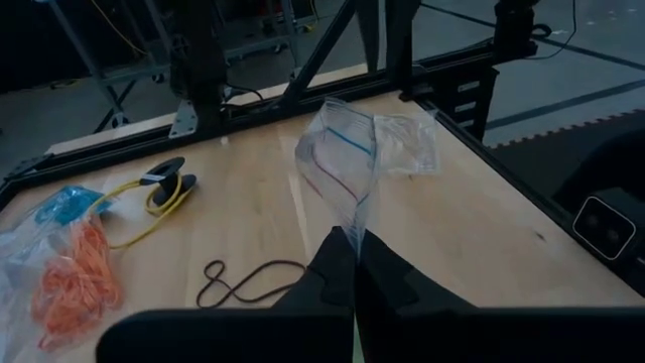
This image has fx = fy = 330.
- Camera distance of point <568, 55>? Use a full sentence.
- The camera sees point <568, 55> at a depth of 222.6cm.
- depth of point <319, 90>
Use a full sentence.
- Looking through the camera, point <319, 90> is about 63.2cm away.
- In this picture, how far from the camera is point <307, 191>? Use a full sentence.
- Measured from the camera, point <307, 191> is 43.0cm away.
